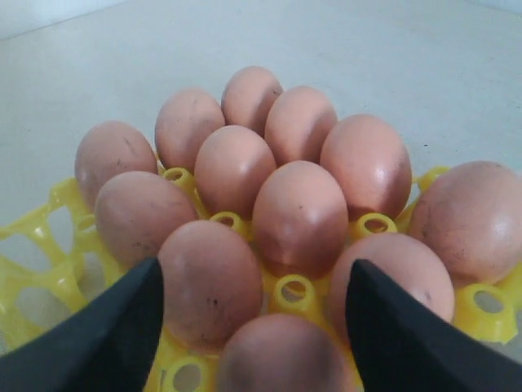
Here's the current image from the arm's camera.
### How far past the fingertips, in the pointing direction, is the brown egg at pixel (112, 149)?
Around 9.8 cm.

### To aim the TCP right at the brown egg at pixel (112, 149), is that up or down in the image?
Up.

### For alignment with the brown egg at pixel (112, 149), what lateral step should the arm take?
7.3 cm left.

